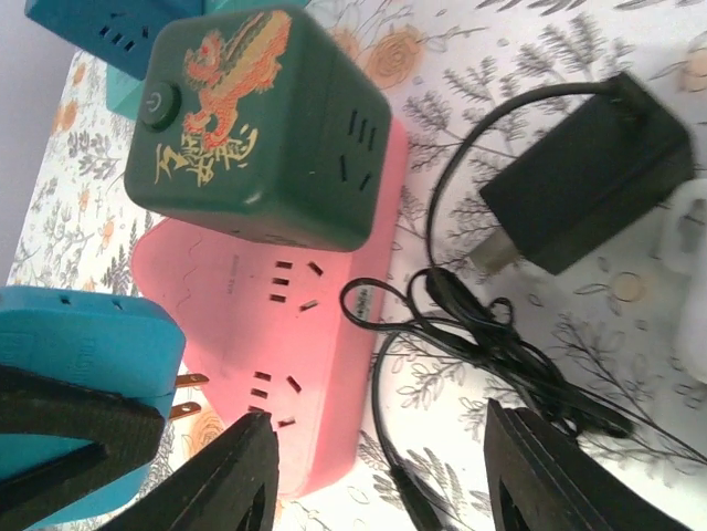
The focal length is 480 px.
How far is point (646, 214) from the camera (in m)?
0.14
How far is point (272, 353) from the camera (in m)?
0.17
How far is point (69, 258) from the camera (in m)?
0.37
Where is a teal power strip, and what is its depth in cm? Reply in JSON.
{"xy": [123, 87], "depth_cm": 29.4}
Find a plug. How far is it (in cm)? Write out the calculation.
Location: (611, 160)
Edges: (482, 270), (669, 113)
Size in the image = sqrt((669 - 482)**2 + (270 - 113)**2) = 244 px
True size ~ 6.5 cm
Depth = focal length * true size / size in the image = 480 * 6.5 / 244 = 12.8 cm
